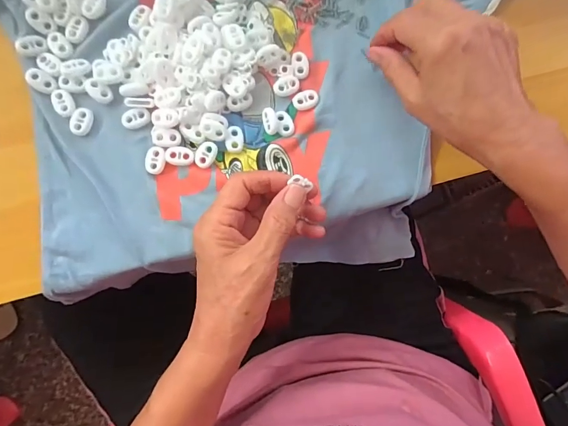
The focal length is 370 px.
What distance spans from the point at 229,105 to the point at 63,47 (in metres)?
0.139

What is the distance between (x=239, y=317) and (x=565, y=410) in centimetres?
53.7

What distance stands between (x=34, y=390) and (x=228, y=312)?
79.5cm

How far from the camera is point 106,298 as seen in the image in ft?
2.165

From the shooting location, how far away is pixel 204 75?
29.9 centimetres

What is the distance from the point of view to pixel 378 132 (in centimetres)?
32.5

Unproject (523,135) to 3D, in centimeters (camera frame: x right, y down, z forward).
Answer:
(15.7, -5.1, 24.0)

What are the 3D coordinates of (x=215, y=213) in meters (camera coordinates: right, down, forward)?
(-0.047, 0.000, 0.260)

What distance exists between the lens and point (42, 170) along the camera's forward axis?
0.299 metres

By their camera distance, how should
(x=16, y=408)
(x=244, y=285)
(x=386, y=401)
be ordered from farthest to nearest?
(x=16, y=408) > (x=386, y=401) > (x=244, y=285)

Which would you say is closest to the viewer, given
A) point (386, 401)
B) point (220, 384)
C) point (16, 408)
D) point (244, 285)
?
point (244, 285)

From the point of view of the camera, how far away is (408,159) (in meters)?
0.323

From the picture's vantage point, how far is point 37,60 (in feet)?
0.974

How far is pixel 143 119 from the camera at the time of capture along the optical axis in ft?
1.005

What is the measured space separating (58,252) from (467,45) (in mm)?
334

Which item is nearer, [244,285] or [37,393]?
[244,285]

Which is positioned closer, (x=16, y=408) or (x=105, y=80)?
(x=105, y=80)

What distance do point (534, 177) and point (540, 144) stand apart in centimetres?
2.2

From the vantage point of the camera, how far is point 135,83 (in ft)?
0.994

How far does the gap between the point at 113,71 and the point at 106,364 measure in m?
0.555

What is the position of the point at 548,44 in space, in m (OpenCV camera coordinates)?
(0.274, -0.175, 0.375)

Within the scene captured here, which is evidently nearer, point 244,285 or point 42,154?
point 244,285

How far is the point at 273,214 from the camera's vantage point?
0.853ft
